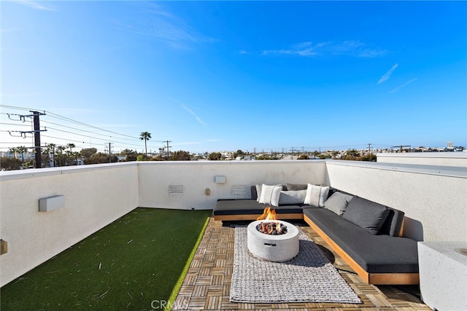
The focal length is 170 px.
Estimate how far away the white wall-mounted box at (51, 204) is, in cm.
242.0
